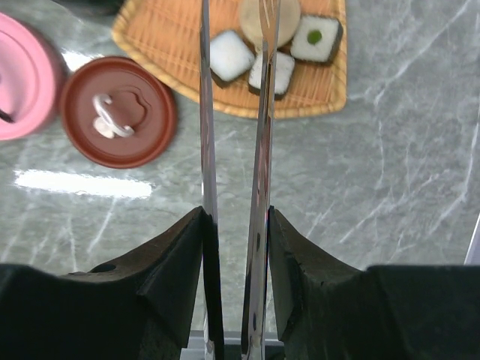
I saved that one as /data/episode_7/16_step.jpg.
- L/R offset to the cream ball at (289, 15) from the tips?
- Right 44 mm.
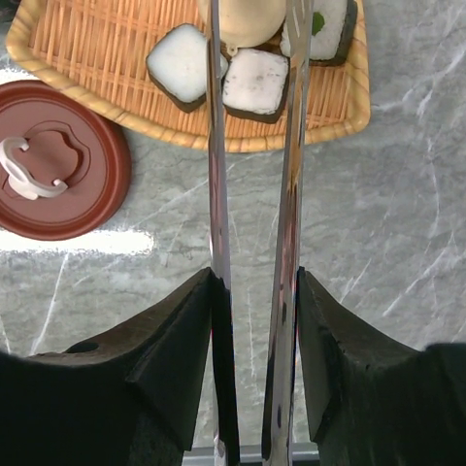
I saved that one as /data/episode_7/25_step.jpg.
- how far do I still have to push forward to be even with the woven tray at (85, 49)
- Around 166 mm.
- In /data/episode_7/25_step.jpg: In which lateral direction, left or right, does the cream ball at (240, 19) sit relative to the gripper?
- Left.
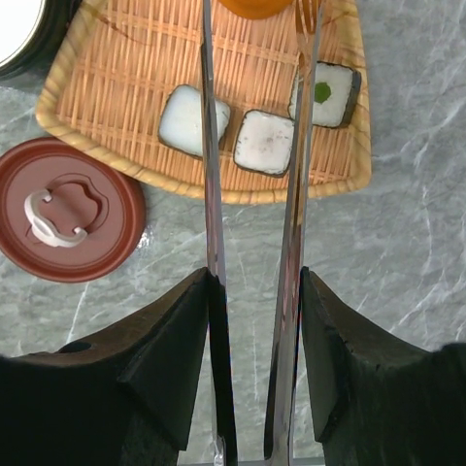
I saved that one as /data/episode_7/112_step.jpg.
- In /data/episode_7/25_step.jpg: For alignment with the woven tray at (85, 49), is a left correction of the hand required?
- Yep.
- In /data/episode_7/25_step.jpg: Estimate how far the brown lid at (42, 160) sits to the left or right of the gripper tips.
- Left 155 mm.
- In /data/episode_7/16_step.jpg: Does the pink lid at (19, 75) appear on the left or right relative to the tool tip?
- Left.
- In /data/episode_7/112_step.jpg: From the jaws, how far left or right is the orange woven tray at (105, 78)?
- Left 107 mm.
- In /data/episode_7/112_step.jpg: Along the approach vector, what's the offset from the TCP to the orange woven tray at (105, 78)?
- Around 163 mm.
